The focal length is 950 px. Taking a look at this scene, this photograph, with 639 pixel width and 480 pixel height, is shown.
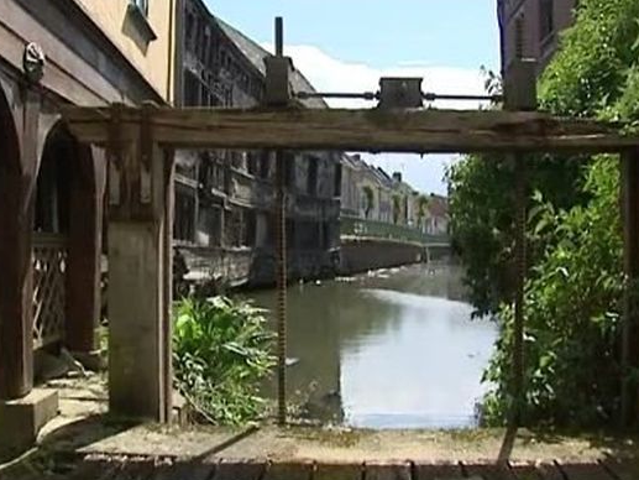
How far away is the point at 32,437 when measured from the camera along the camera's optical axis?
5.72 meters

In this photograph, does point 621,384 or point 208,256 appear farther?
point 208,256

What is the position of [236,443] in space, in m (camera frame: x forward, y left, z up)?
(5.55, 0.48, -1.19)

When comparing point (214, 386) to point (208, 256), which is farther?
point (208, 256)

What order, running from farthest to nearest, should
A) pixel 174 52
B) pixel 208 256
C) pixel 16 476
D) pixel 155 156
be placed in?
pixel 208 256
pixel 174 52
pixel 155 156
pixel 16 476

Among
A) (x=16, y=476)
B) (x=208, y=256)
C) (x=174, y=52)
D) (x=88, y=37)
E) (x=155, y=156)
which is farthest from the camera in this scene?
(x=208, y=256)

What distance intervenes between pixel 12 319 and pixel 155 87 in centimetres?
607

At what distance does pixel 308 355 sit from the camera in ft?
55.1

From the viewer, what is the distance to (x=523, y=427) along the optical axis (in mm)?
6049

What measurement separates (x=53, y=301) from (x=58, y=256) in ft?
1.36

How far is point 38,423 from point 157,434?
83cm

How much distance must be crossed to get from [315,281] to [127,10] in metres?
30.3

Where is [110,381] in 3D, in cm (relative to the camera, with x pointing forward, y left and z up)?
(593, 130, -88)

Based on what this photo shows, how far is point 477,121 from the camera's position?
580cm

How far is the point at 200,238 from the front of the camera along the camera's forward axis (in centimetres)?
2407

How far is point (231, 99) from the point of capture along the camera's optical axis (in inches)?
1106

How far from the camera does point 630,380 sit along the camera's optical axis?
229 inches

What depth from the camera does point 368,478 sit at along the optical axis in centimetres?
482

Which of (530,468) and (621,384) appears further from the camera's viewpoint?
(621,384)

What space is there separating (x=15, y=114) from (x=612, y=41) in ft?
16.9

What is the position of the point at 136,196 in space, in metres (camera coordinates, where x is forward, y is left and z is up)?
(5.83, 1.12, 0.27)

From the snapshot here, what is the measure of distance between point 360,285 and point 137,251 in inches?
1394

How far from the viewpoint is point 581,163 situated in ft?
29.6
